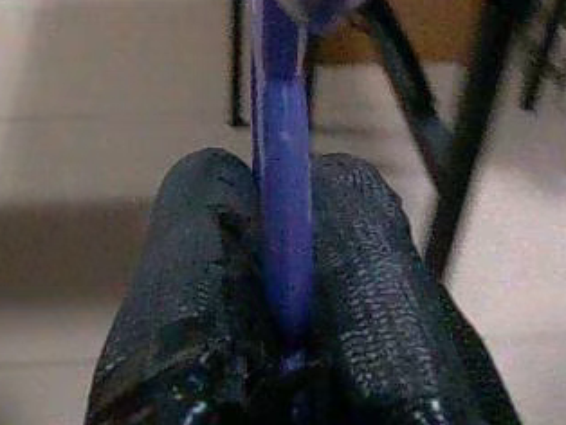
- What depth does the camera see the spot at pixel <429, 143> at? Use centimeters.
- 59.3 centimeters.
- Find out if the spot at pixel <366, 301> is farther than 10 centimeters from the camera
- No.
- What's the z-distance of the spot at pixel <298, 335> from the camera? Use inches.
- 2.6 inches.
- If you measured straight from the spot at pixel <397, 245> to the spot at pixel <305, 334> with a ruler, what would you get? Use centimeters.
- 1.2 centimeters.
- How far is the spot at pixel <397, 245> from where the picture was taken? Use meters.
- 0.070 meters.
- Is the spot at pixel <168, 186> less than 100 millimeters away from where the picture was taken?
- Yes.
